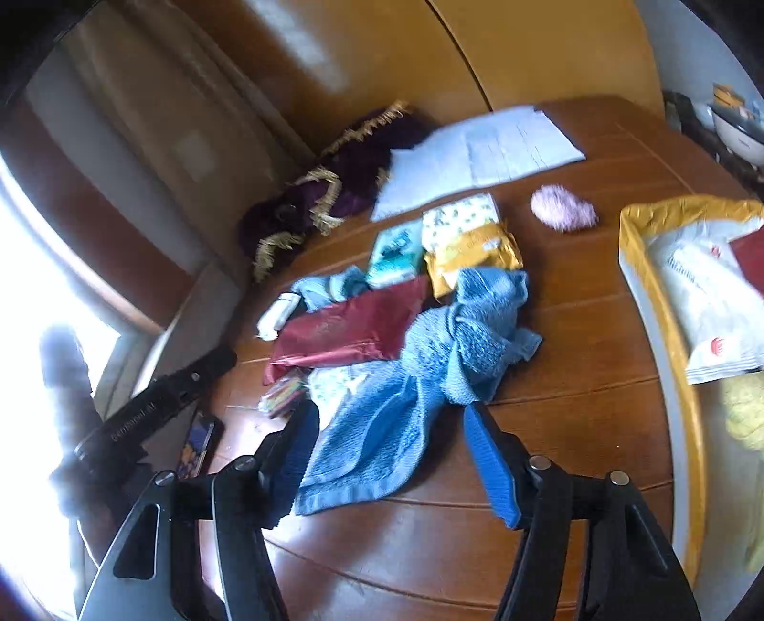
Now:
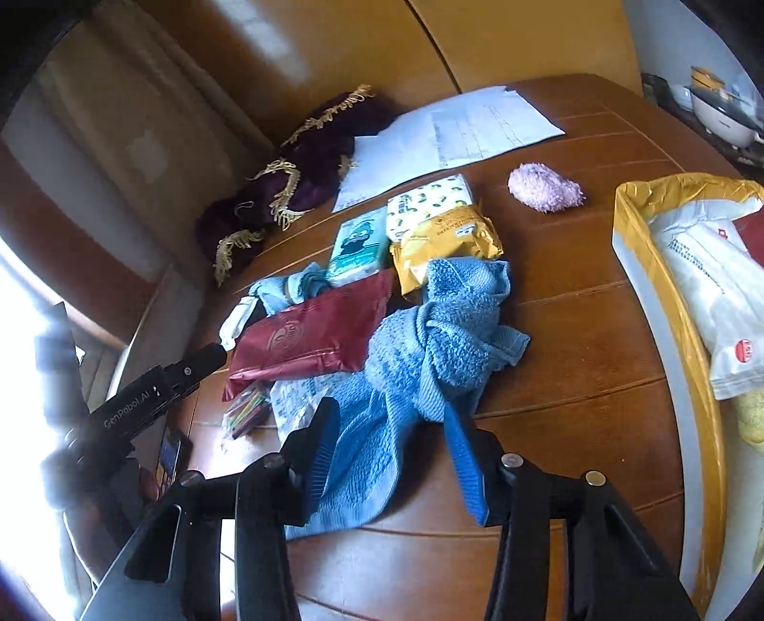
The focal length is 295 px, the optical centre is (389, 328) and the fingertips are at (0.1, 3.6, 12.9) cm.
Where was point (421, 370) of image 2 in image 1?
[449, 357]
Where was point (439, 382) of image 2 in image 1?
[464, 367]
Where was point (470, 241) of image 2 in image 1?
[495, 254]
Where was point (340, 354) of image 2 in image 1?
[379, 344]
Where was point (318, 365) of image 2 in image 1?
[358, 354]
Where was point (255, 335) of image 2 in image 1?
[297, 327]
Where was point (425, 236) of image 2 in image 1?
[457, 248]
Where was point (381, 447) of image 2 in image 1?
[411, 425]
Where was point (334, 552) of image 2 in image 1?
[358, 522]
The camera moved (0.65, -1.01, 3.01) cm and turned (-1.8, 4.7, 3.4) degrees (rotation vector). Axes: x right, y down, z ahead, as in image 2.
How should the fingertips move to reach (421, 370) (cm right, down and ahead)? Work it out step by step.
In image 1: (449, 357)
Lens distortion: small
Without the rotation = (449, 357) rotated by (1.8, -4.7, -3.4) degrees = (425, 345)
Shift in y = 345 − 370 = -25 px
Pixels from centre = 345 − 328 = 17 px
Depth = (focal length × move down − pixels from centre × move ahead) ÷ shift = (295 × (-1.01) − 17 × 3.01) ÷ (-25) = (-297.95 − 51.17) ÷ (-25) = -349.12 ÷ (-25) = 14.0 cm
Right of the camera = (x − centre x) × depth ÷ focal length = (421 − 389) × 14.0 ÷ 295 = 1.5 cm
Down from the camera = (y − centre y) × depth ÷ focal length = (370 − 328) × 14.0 ÷ 295 = 2.0 cm
From the fingertips = (right, down, depth) − fingertips = (1.5, 2.0, 14.0) − (0.1, 3.6, 12.9) = (1.4, -1.6, 1.1) cm
If I closed now, would that point be between the fingertips? maybe
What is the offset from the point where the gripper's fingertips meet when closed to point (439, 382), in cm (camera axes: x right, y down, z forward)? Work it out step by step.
In image 1: (464, 367)
Lens distortion: small
Without the rotation = (464, 367) rotated by (1.8, -4.7, -3.4) degrees = (440, 353)
Shift in y = 353 − 382 = -29 px
Pixels from centre = 353 − 328 = 25 px
Depth = (focal length × move down − pixels from centre × move ahead) ÷ shift = (295 × (-1.01) − 25 × 3.01) ÷ (-29) = (-297.95 − 75.25) ÷ (-29) = -373.2 ÷ (-29) = 12.9 cm
Right of the camera = (x − centre x) × depth ÷ focal length = (439 − 389) × 12.9 ÷ 295 = 2.2 cm
Down from the camera = (y − centre y) × depth ÷ focal length = (382 − 328) × 12.9 ÷ 295 = 2.4 cm
From the fingertips = (right, down, depth) − fingertips = (2.2, 2.4, 12.9) − (0.1, 3.6, 12.9) = (2.1, -1.2, 0.0) cm
If I closed now, would that point be between the fingertips? maybe
